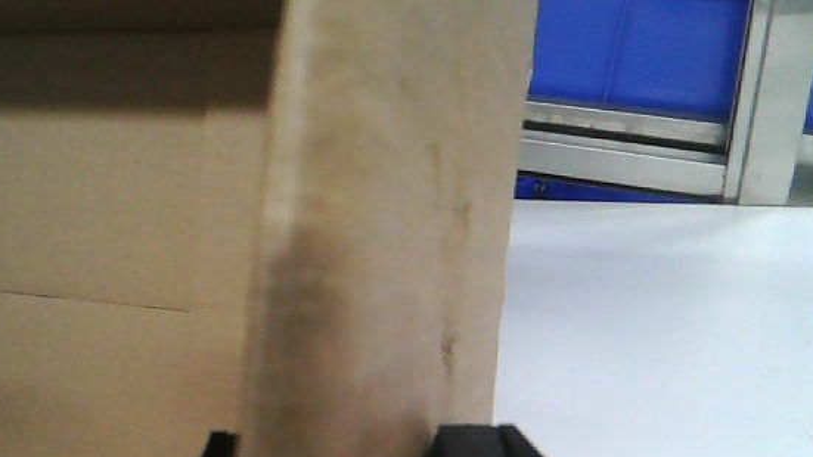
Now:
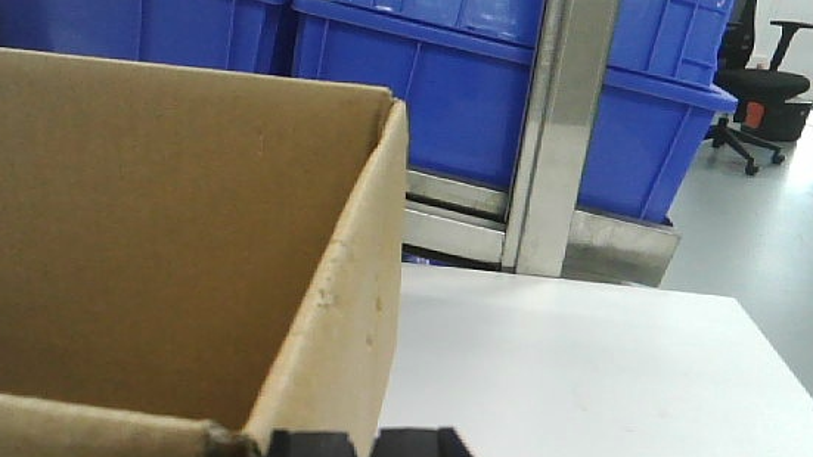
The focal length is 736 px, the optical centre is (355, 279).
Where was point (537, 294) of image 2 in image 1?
[761, 224]
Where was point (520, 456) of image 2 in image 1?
[744, 394]
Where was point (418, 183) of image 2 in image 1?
[633, 124]
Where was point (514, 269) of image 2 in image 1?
[736, 200]
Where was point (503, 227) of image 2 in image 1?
[724, 159]
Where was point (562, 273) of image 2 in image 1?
[789, 200]
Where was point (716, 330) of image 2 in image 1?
out of view
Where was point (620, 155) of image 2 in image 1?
out of view
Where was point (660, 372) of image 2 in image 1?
out of view
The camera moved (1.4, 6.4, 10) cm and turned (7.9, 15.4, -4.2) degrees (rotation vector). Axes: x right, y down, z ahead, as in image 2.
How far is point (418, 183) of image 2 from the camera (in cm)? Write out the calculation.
Match in image 1: (633, 124)
Lens distortion: small
With the camera's turn undone = (633, 124) rotated by (-7.9, -15.4, 4.2) degrees = (426, 246)
Parallax in y = 246 - 183 = 63 px
Pixels from centre = 246 - 279 = -33 px
Depth = (focal length · move down - pixels from centre · move ahead) / parallax = (736 · 6.4 - (-33) · 10) / 63 = (4710.4 - (-330)) / 63 = 5040.4 / 63 = 80.0 cm
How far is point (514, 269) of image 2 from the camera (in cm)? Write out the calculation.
Match in image 1: (736, 200)
Lens distortion: small
With the camera's turn undone = (736, 200) rotated by (-7.9, -15.4, 4.2) degrees = (511, 323)
Parallax in y = 323 - 269 = 54 px
Pixels from centre = 323 - 279 = 44 px
Depth = (focal length · move down - pixels from centre · move ahead) / parallax = (736 · 6.4 - 44 · 10) / 54 = (4710.4 - 440) / 54 = 4270.4 / 54 = 79.1 cm
